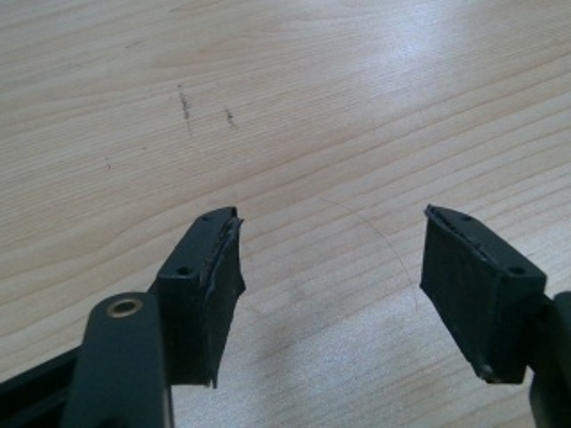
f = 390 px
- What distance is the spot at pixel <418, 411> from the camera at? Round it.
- Approx. 5 inches.
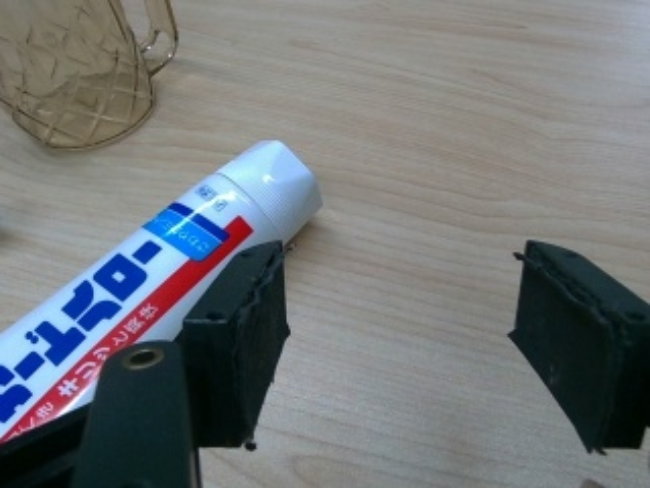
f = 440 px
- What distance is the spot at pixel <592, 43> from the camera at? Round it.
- Approx. 10 inches.
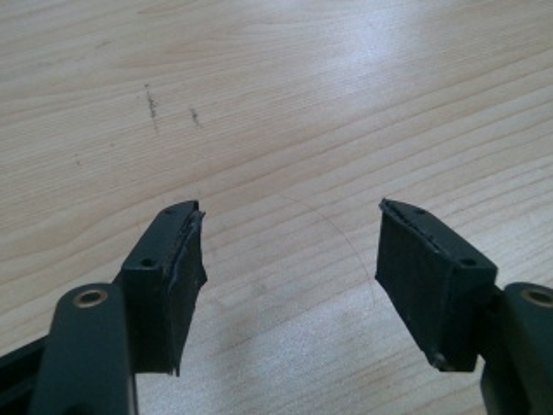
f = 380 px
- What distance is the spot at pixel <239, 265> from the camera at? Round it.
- Approx. 6 inches.
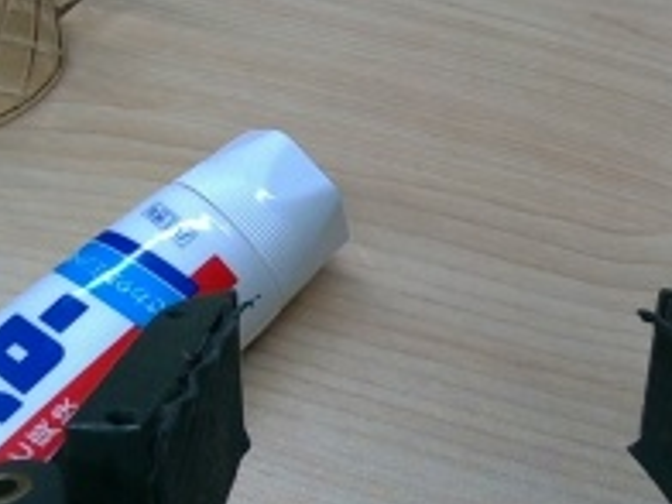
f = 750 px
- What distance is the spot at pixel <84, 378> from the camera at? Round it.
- Approx. 6 inches.
